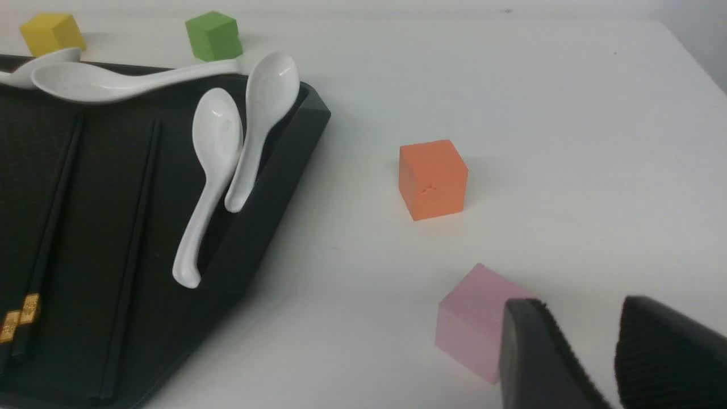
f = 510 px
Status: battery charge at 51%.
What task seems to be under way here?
The robot seems to be sorting or picking up small objects on a table.
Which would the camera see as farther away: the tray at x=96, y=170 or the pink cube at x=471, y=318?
tray
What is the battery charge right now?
51%.
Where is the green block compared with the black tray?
The green block is on the table just beyond the far edge of the black tray.
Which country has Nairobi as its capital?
Nairobi is the capital of Kenya.
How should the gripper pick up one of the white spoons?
Gently, by its handle.
